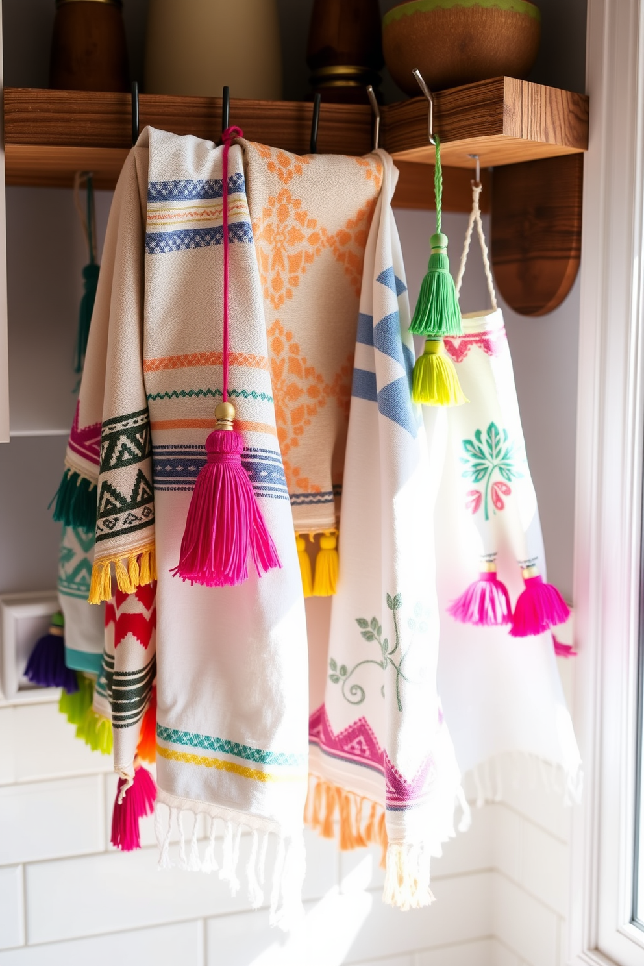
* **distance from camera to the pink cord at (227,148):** 96 centimetres.
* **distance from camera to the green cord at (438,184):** 99 centimetres.
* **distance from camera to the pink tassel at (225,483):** 91 centimetres.
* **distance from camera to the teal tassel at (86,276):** 109 centimetres.
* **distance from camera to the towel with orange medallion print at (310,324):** 101 centimetres.
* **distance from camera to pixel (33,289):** 112 centimetres.
